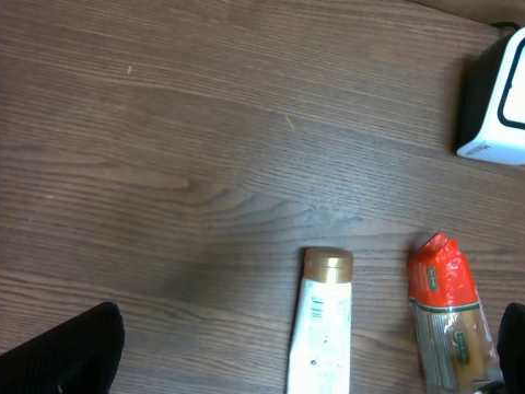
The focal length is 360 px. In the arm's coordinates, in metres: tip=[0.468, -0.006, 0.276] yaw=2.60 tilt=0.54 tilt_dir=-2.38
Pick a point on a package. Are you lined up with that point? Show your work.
Package: pixel (453, 335)
Going straight down, the gripper lands at: (262, 247)
Error right in the image ~ 0.188 m
Error up in the image ~ -0.085 m
Image right, in the arm's axes = (cos(yaw), sin(yaw)) = (cos(2.60), sin(2.60)) = (-0.857, 0.516)
Image up, in the arm's axes = (-sin(yaw), cos(yaw)) = (-0.516, -0.857)
Move = error right * image right + error up * image up = 0.188 * (-0.857, 0.516) + (-0.085) * (-0.516, -0.857) = (-0.117, 0.170) m
Target = tip + move = (0.468, -0.006) + (-0.117, 0.170) = (0.351, 0.164) m
Length of the move = sqrt((-0.117)**2 + 0.170**2) = 0.206 m
Lined up (within 0.02 m)? 0.206 >= 0.02, so no
